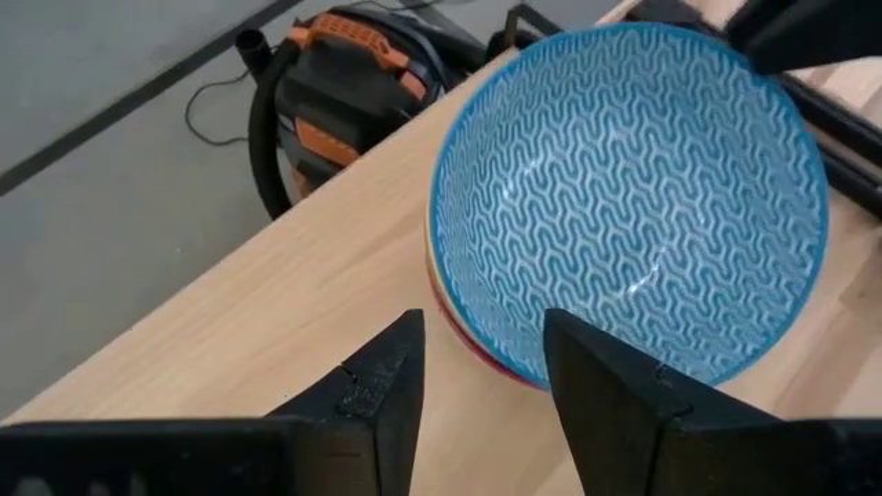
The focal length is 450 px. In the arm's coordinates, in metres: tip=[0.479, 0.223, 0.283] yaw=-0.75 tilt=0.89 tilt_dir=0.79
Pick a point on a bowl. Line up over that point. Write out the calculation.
Bowl: pixel (634, 207)
Spot straight below the gripper: (459, 424)
Gap right in the image ≈ 0.061 m
Gap up in the image ≈ 0.058 m
Image right, in the arm's axes = (cos(yaw), sin(yaw)) = (cos(-0.75), sin(-0.75)) = (0.732, -0.682)
Image up, in the arm's axes = (-sin(yaw), cos(yaw)) = (0.682, 0.732)
Move = gap right × image right + gap up × image up = 0.061 × (0.732, -0.682) + 0.058 × (0.682, 0.732) = (0.084, 0.001) m
New position = tip + move = (0.479, 0.223) + (0.084, 0.001) = (0.563, 0.224) m
Length of the move = √(0.084² + 0.001²) = 0.084 m
Already lined up (within 0.02 m)? 0.084 ≥ 0.02, so no
